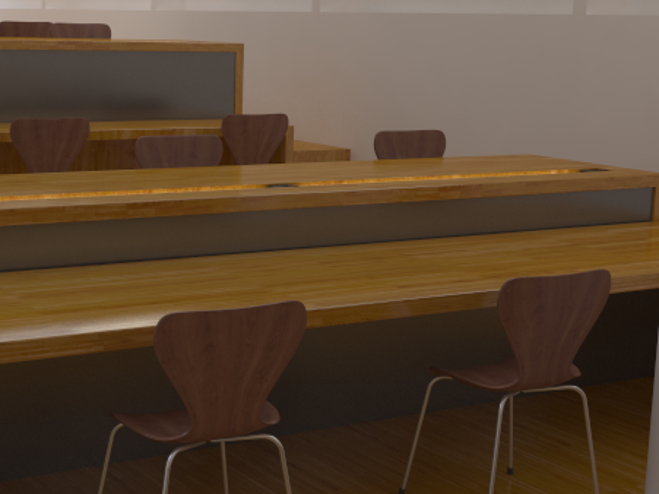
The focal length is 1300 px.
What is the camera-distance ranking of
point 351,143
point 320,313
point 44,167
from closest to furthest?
1. point 320,313
2. point 44,167
3. point 351,143

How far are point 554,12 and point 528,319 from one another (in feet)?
11.5

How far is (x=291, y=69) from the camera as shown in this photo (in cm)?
815

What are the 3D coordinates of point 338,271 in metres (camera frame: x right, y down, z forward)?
(0.02, 0.07, 3.79)

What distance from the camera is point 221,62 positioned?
7098mm

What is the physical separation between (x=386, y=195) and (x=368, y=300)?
961mm

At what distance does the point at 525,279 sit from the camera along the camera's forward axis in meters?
3.33

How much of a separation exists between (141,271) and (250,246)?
48 cm

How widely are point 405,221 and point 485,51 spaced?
8.16ft

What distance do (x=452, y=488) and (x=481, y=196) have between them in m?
1.18

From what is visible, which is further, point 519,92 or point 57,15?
point 57,15

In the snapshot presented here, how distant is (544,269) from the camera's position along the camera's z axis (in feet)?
12.9

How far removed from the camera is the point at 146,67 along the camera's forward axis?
6850 mm

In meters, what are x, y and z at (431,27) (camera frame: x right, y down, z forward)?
(0.54, -1.17, 6.98)

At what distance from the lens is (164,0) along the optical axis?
966 cm

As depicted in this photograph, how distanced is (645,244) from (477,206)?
1.89ft

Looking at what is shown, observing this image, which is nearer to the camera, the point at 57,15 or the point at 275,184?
the point at 275,184

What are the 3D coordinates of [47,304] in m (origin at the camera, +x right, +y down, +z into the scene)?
(-0.71, 0.14, 3.20)

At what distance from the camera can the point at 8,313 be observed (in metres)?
3.09

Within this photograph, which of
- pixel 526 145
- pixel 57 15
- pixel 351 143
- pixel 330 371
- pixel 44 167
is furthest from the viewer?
pixel 57 15

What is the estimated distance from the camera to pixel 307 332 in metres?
4.17

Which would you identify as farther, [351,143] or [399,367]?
[351,143]

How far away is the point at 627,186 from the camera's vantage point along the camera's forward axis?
16.2 feet
